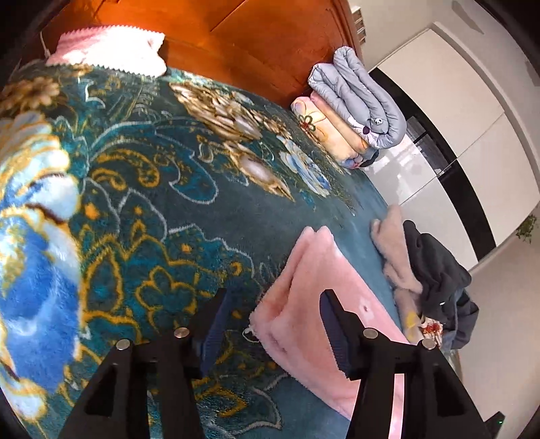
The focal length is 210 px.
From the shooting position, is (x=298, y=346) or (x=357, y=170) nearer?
(x=298, y=346)

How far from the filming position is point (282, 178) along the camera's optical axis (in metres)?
0.334

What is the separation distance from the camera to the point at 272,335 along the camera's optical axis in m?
0.126

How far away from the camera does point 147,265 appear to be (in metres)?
0.104

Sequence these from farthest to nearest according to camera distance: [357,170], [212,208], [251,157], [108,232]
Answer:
1. [357,170]
2. [251,157]
3. [212,208]
4. [108,232]

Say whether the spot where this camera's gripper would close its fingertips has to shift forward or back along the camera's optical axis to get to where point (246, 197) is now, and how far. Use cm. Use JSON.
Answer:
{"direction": "forward", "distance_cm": 9.5}

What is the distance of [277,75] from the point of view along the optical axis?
0.587 meters

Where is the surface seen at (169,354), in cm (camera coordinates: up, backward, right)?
(-4.2, -6.0, -3.7)

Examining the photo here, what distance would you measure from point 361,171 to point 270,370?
148.3 centimetres

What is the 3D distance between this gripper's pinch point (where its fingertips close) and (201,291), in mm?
45

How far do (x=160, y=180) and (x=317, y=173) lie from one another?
0.433 m

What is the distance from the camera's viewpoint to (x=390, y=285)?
423 mm

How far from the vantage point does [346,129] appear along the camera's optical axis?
0.744 metres

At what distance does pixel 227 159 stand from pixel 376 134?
0.707m

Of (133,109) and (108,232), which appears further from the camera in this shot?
(133,109)

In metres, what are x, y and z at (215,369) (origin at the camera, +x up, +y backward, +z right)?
(-0.072, -0.095, -0.032)

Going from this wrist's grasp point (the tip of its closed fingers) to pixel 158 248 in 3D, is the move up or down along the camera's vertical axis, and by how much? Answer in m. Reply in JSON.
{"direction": "up", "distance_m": 0.028}

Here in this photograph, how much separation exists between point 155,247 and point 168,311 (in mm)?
41

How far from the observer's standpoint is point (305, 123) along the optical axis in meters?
0.818

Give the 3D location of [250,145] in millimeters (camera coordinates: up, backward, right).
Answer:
(157, -325, -38)

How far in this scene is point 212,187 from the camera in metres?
0.193

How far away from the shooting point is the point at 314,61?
59.6 cm

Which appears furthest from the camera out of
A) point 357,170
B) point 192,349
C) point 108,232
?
point 357,170

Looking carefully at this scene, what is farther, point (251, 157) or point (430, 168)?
point (430, 168)

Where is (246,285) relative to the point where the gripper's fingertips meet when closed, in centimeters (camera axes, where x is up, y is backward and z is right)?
(0.0, -2.0, -1.9)

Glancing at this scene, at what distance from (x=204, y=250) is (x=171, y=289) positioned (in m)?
0.041

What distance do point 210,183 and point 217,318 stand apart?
145 mm
